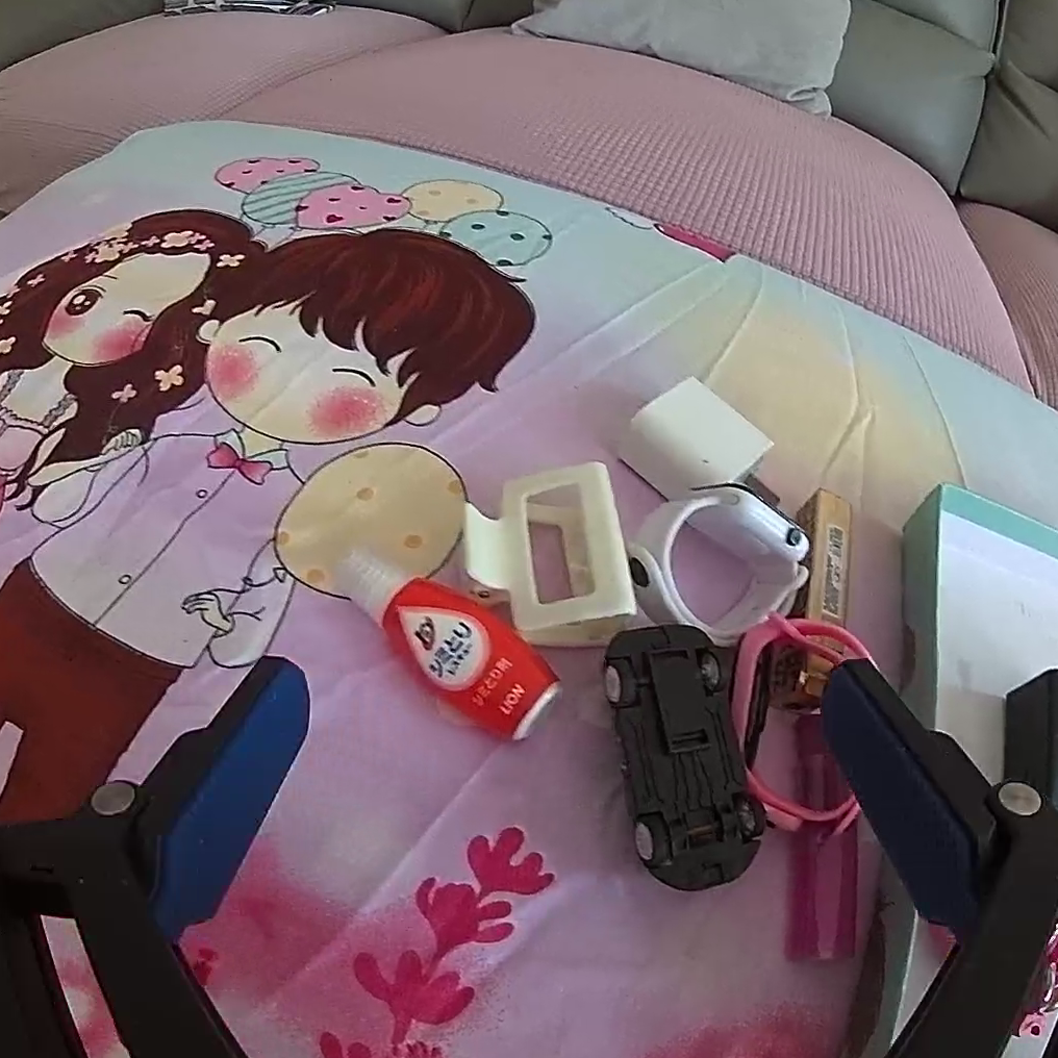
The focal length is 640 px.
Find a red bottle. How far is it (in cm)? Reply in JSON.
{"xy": [468, 654], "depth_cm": 16.7}
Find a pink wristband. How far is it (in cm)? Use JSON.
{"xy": [785, 814], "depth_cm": 15.4}
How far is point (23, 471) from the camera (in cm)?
18.7
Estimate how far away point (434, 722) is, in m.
0.17
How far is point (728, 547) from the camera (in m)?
0.21
